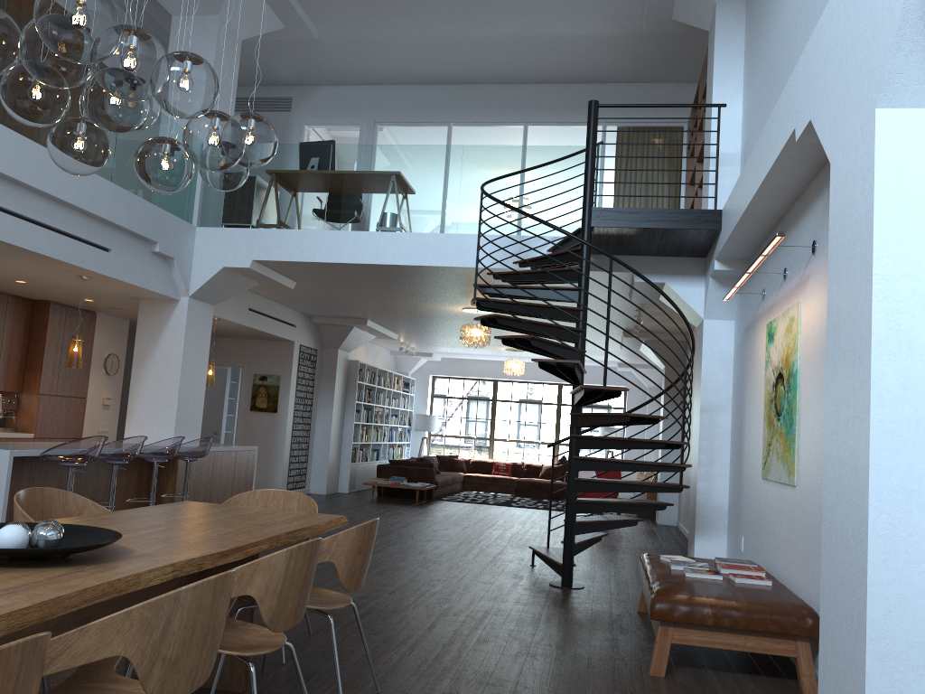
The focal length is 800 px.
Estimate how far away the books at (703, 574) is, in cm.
508.9
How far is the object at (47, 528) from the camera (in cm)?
272.8
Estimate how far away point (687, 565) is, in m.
5.338
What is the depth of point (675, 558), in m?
5.663
